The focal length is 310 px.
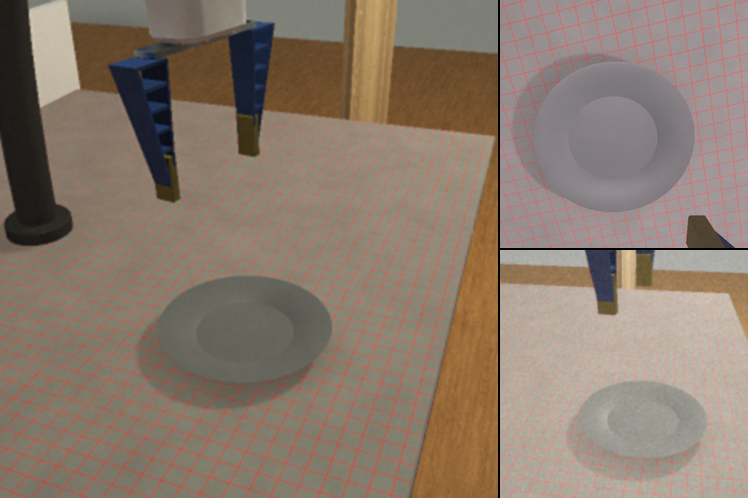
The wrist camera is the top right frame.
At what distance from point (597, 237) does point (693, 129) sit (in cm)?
19.1

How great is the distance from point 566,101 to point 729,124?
0.191 m

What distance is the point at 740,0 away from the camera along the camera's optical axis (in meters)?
0.327

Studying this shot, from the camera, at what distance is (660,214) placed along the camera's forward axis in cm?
40.2

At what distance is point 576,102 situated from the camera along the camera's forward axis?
1.106 feet

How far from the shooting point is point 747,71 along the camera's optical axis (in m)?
0.352

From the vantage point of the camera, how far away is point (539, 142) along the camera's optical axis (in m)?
0.342

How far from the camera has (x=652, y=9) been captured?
32.2cm

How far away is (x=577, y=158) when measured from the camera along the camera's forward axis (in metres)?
0.363

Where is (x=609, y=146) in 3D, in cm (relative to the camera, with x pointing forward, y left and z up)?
(36.2, 1.8, -2.7)

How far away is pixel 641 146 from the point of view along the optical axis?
365 mm

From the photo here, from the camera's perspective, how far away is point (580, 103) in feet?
1.114

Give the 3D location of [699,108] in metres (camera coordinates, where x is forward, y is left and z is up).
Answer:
(0.361, -0.085, 0.018)

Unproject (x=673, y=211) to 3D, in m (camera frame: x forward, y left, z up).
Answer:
(0.402, -0.063, -0.112)
